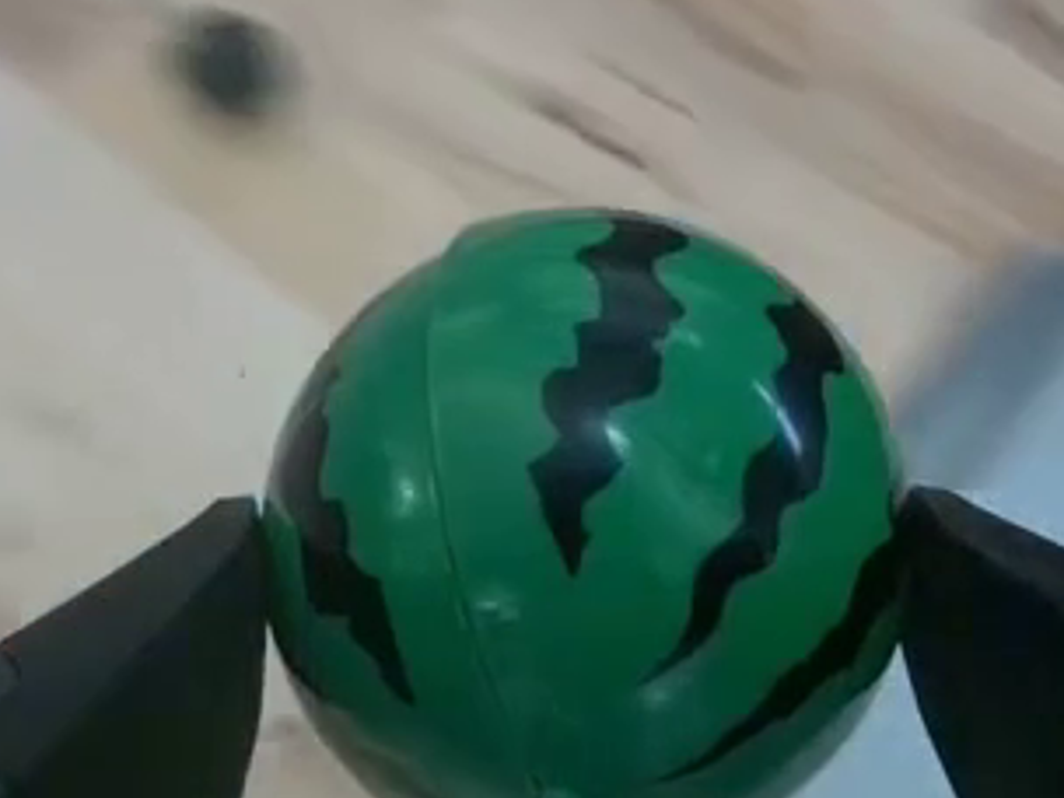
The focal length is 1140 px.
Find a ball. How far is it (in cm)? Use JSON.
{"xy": [582, 505], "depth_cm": 8.5}
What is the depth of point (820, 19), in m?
0.31
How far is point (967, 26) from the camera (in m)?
0.32
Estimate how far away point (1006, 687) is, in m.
0.09
